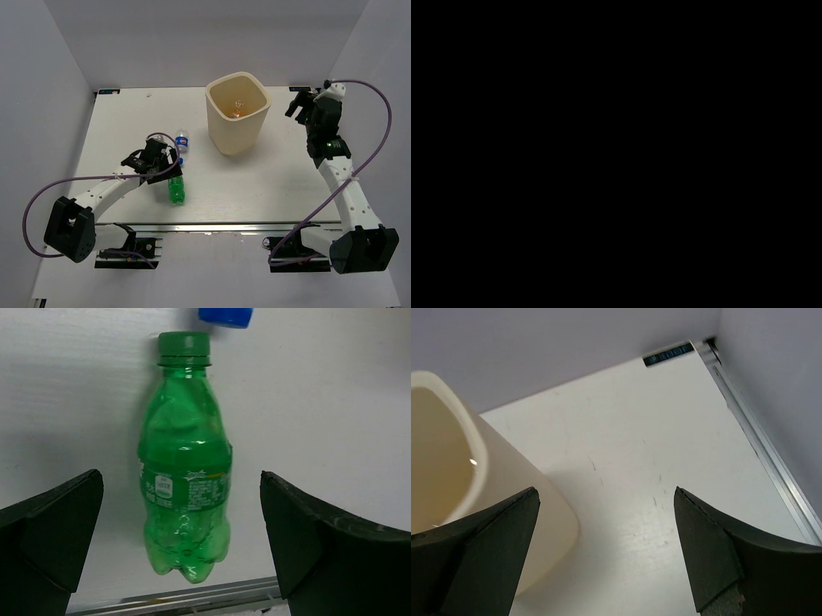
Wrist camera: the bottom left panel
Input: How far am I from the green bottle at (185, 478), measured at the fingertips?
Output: 11 millimeters
